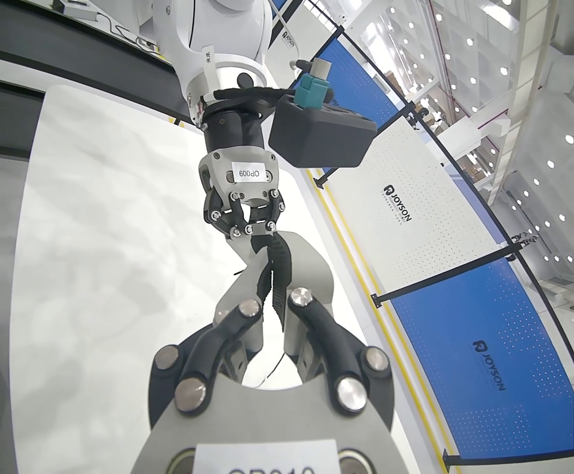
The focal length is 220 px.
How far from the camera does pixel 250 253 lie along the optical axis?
0.724ft

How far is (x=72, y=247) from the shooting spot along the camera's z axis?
236 mm

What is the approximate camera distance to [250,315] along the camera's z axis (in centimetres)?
8.0

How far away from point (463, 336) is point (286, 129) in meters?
2.274

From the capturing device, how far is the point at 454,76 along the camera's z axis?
4407mm

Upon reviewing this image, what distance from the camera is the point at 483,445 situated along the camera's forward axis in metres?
1.421

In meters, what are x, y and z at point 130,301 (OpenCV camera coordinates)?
(-0.165, 0.071, 0.248)

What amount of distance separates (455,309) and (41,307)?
230.3 centimetres

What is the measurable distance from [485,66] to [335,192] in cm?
520.6

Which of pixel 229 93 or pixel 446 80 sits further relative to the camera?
pixel 446 80

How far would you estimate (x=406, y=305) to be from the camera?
6.391ft

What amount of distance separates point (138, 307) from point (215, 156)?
0.191 m

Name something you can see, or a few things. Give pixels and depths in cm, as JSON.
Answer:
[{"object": "narrow tag", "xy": [209, 63], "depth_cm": 15.0}, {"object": "blue panels", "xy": [449, 314], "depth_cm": 172.4}, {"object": "white sticker", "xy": [249, 173], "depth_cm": 20.3}]

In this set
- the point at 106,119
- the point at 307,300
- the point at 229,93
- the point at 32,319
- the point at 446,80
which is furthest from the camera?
the point at 446,80

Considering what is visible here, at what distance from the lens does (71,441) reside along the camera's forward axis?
16.3 cm

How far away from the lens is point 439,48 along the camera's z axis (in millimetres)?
4105

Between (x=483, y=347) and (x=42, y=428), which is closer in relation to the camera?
(x=42, y=428)

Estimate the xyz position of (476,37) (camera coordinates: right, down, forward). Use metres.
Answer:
(3.728, -3.759, 3.427)
